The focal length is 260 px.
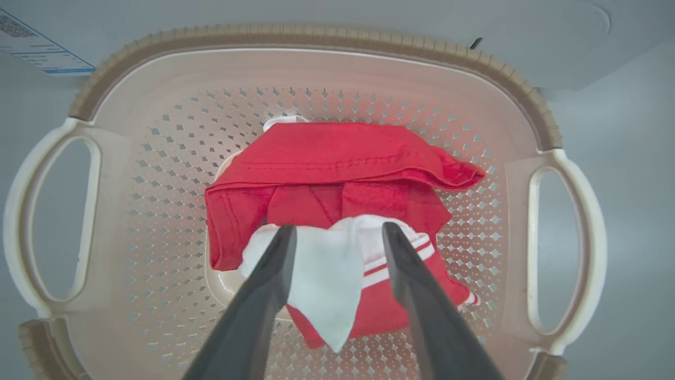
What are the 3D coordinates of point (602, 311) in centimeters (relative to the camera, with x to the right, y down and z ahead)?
(34.9, 14.4, 32.2)

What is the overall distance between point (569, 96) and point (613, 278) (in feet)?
0.817

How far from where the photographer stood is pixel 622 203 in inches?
12.99

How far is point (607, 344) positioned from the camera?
324 mm

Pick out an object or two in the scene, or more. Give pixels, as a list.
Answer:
- basket (316, 39)

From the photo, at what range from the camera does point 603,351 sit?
1.058 ft

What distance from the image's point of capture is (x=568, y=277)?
0.310 meters

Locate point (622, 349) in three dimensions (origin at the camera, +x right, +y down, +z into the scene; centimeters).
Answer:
(39.1, 20.3, 32.9)

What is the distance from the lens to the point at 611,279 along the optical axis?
0.325 metres

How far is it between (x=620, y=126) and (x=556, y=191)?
14.8 centimetres

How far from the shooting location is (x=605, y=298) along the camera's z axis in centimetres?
32.3

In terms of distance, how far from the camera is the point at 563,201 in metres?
0.309

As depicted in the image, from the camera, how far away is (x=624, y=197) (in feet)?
1.084
